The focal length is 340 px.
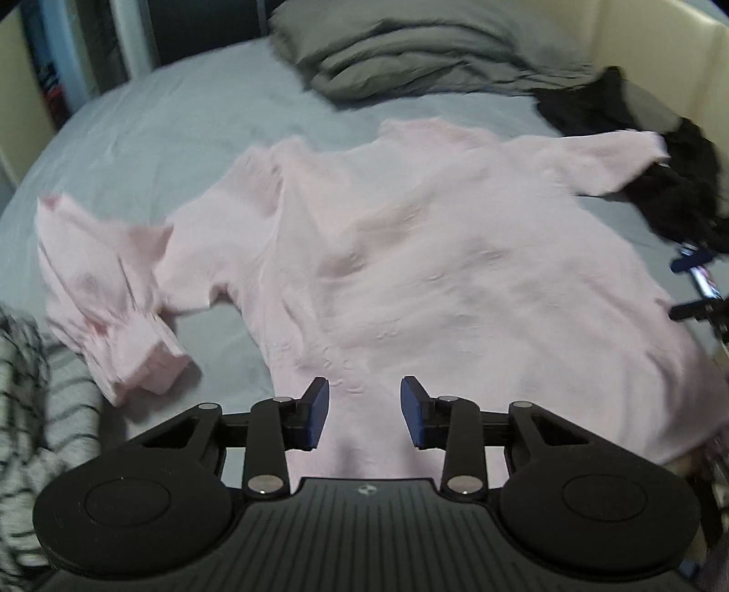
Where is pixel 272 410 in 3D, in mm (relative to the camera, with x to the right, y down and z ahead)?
(-28, 32, 95)

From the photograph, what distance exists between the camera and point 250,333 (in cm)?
27.7

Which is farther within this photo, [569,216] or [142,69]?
[142,69]

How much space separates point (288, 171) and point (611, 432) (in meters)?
0.422

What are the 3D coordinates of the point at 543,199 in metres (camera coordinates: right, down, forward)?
(0.219, -0.130, 0.365)

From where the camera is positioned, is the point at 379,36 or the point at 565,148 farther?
the point at 379,36

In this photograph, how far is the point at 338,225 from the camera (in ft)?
1.018

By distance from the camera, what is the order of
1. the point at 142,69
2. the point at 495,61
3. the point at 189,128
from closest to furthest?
the point at 189,128
the point at 495,61
the point at 142,69

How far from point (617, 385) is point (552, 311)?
0.313ft

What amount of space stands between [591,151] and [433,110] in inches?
11.88

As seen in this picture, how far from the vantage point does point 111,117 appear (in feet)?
2.209

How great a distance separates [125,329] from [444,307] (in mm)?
253

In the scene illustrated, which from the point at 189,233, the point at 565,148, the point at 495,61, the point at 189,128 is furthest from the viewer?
the point at 495,61

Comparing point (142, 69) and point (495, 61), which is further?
point (142, 69)

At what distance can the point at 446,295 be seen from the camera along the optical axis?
0.277 meters

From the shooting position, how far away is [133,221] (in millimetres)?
375

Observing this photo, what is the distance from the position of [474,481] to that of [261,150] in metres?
0.387

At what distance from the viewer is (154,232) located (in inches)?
12.03

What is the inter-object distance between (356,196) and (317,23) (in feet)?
1.840

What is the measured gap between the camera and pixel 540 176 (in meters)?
0.390

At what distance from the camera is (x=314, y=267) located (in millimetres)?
278

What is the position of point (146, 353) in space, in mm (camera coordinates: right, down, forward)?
(-157, 35, 203)

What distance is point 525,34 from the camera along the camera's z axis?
26.58 inches
